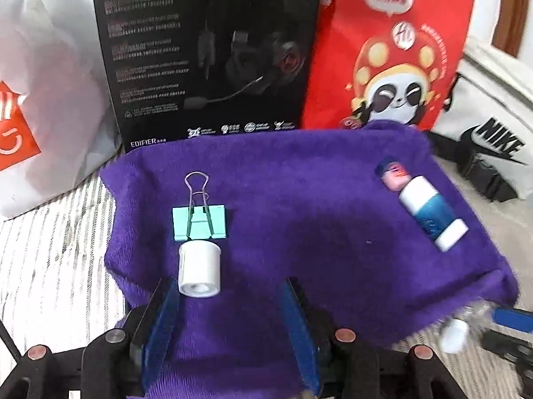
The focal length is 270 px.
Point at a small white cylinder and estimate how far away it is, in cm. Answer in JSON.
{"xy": [199, 269], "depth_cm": 17.6}
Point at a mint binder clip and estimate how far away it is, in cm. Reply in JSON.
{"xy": [200, 221], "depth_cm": 21.5}
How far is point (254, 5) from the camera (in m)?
0.19
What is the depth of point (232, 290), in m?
0.19
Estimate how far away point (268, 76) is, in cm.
25.3
